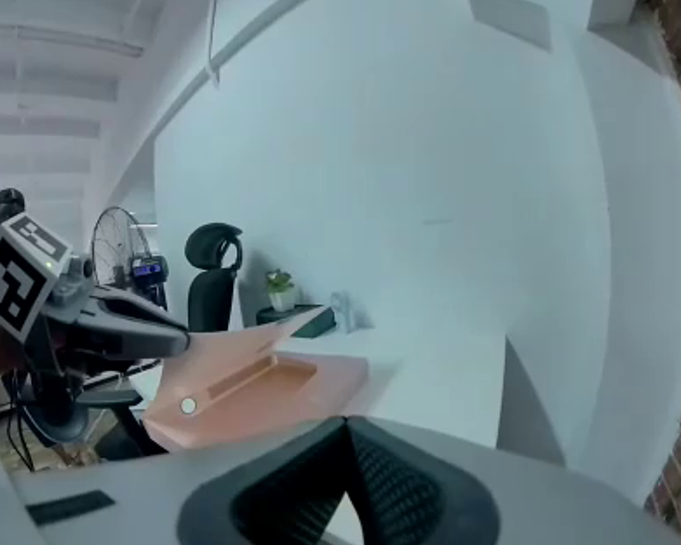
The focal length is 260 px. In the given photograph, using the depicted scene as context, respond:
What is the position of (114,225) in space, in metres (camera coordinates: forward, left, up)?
(3.296, 3.448, 0.737)

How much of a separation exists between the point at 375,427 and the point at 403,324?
67.9cm

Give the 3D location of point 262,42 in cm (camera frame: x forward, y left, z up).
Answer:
(96.3, 36.6, 105.0)

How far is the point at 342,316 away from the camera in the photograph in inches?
30.73

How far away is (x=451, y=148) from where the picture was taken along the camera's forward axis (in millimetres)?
611

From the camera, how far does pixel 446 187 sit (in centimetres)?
63.2

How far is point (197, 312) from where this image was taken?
71.2 centimetres

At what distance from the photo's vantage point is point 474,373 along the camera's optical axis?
1.426ft

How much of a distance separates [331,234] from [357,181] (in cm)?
18.9

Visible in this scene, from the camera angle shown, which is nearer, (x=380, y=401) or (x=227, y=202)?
(x=380, y=401)

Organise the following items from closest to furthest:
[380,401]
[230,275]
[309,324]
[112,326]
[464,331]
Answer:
[112,326]
[380,401]
[464,331]
[309,324]
[230,275]

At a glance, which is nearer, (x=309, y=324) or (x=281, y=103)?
(x=309, y=324)

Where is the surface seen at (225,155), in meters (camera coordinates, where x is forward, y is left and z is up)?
(1.162, 0.556, 0.564)

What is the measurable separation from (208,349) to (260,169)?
3.097 feet

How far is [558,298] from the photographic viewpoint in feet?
1.65

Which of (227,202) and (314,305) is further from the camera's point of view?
(227,202)

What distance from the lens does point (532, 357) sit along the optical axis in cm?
54.7

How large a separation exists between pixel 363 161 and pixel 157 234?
5.912 ft

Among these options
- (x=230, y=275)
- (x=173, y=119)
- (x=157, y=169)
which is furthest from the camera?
(x=157, y=169)

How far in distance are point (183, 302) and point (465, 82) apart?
1.87 metres

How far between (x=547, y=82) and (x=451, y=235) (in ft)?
1.51

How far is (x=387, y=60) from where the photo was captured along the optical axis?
0.67m

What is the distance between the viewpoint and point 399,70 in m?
0.66
